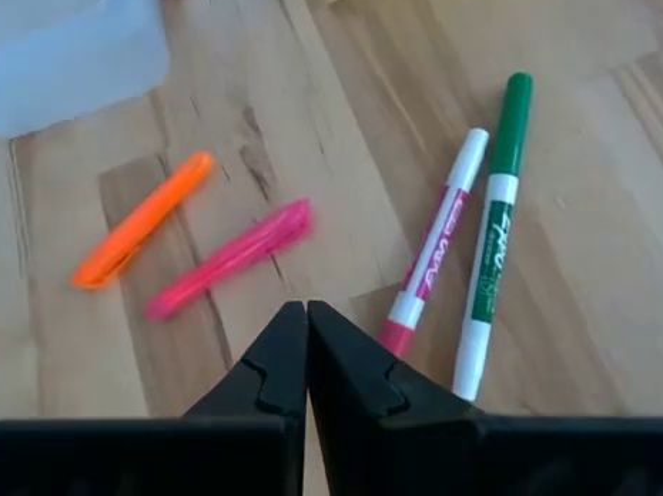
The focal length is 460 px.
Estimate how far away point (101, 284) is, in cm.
22.1
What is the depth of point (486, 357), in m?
0.179
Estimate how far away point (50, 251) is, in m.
0.234
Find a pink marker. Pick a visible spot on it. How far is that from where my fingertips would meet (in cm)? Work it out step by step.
Where the fingertips would meet: at (308, 320), depth: about 10.9 cm
Pink marker: at (230, 258), depth: about 20.5 cm
Forward = object depth - fingertip depth = 20.5 - 10.9 = 9.6 cm
Right of the fingertips: about -2.5 cm
Down from the fingertips: about -1.1 cm
Straight-line distance = sqrt(forward^2 + right^2 + down^2) = sqrt(9.6^2 + (-2.5)^2 + (-1.1)^2) = 10.0 cm
